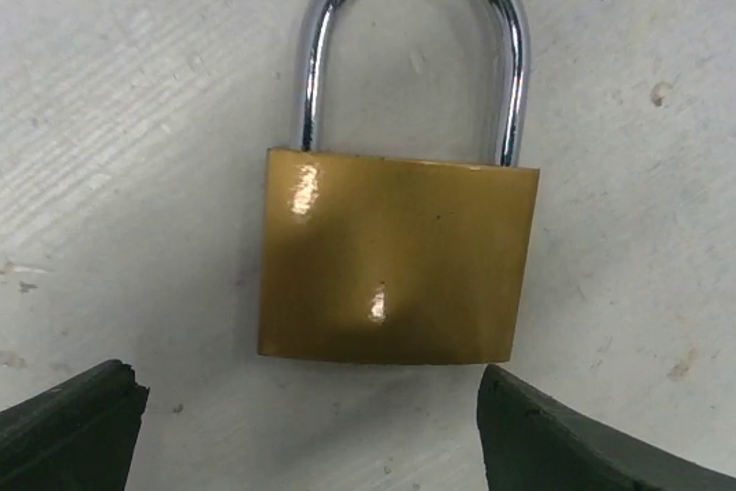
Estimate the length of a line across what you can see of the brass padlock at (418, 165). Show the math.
True size ~ 6.5 cm
Edge pixels: (268, 158), (537, 172)
Apparent size = sqrt((537 - 268)**2 + (172 - 158)**2) = 269 px
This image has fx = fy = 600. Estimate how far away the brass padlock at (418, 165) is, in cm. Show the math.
Depth = focal length * true size / apparent size = 600 * 6.5 / 269 = 14.5 cm
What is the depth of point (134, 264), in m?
0.15
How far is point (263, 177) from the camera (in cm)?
15.0
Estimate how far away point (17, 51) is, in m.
0.14
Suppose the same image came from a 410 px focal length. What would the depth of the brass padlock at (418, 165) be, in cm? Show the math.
Depth = focal length * true size / apparent size = 410 * 6.5 / 269 = 9.9 cm
